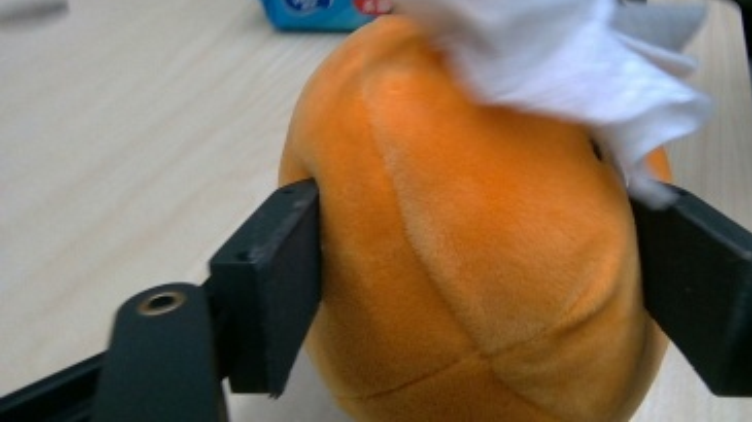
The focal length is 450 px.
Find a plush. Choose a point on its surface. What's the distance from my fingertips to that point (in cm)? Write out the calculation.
Where the fingertips would meet: pixel (474, 204), depth ≈ 11.4 cm
Plush: pixel (483, 324), depth ≈ 7.1 cm
Ahead = object depth - fingertip depth = 7.1 - 11.4 = -4.3 cm
Right of the fingertips ≈ -0.2 cm
Down from the fingertips ≈ 1.6 cm
Distance = √(ahead² + right² + down²) = √((-4.3)² + (-0.2)² + 1.6²) = 4.6 cm
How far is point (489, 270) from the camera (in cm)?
7.2
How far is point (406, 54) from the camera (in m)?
0.083
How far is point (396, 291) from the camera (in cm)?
7.6
